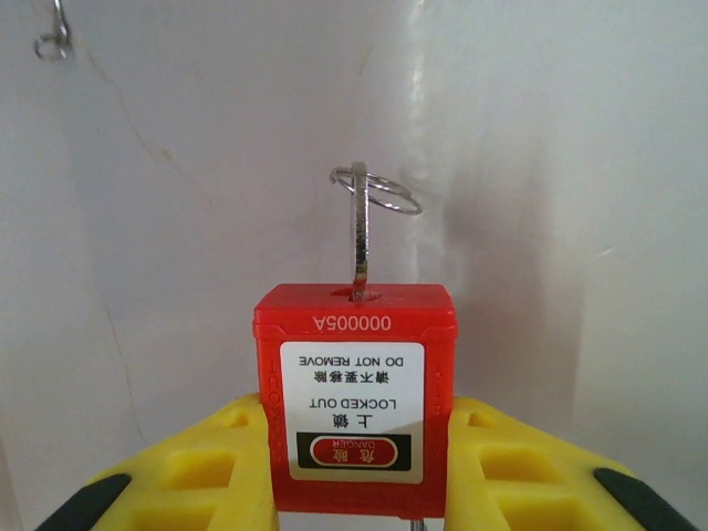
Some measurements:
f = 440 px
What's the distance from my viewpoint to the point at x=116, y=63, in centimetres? Somewhere near 17.9 cm.
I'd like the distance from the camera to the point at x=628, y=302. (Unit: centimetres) Approximately 8.9 cm.
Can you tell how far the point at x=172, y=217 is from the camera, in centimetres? Around 17.8 cm.
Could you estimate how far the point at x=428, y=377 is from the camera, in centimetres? The camera is 7.8 cm from the point at x=428, y=377.
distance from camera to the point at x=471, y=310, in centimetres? Approximately 11.0 cm.
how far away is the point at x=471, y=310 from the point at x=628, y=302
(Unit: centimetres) It's about 3.4 cm.
